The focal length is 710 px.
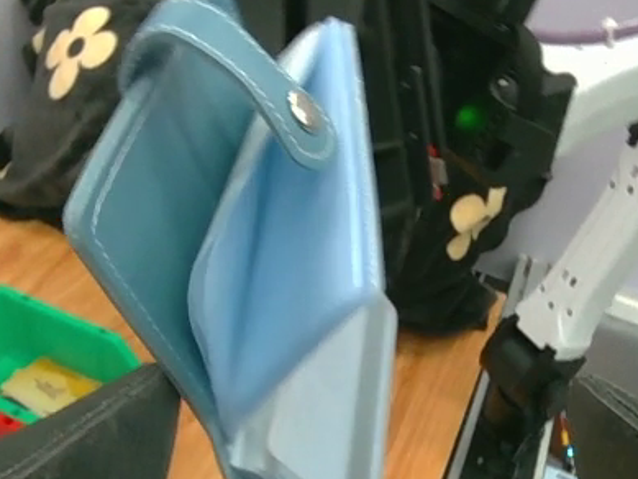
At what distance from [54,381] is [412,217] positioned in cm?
55.5

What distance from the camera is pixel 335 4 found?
0.240 meters

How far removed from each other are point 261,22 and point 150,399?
15.5 centimetres

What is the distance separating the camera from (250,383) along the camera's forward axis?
5.85 inches

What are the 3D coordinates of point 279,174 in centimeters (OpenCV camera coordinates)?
(-0.8, -1.4, 15.4)

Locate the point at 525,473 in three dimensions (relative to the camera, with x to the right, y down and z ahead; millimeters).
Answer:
(207, 234, 681)

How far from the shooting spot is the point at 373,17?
245 millimetres

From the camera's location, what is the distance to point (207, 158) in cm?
15.3

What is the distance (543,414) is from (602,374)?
0.664 feet

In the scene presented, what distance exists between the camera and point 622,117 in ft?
1.432

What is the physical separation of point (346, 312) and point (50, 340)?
64.1 centimetres

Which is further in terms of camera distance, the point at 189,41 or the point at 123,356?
the point at 123,356

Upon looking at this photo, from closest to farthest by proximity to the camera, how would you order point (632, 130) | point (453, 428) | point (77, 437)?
point (77, 437) → point (632, 130) → point (453, 428)

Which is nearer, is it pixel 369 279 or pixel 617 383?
pixel 369 279

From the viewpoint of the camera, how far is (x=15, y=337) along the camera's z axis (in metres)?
0.723

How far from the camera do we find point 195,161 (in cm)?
15.0

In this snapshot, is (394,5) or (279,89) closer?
(279,89)

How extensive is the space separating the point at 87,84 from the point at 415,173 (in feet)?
2.142

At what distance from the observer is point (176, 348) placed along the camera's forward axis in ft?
0.464

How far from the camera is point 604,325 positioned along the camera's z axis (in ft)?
2.885

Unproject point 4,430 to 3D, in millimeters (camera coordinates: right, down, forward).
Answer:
(-257, 157, 586)

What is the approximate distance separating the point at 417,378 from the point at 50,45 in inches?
22.88

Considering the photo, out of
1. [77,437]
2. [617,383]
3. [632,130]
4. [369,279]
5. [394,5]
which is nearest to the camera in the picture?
[77,437]
